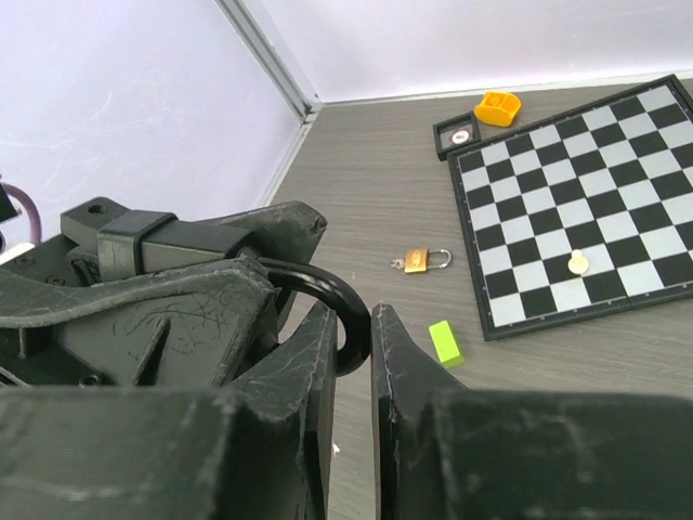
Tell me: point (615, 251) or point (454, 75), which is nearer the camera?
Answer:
Point (615, 251)
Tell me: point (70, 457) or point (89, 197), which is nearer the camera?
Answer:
Point (70, 457)
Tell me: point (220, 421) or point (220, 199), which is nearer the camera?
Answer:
Point (220, 421)
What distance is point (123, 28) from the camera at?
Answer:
70.0 centimeters
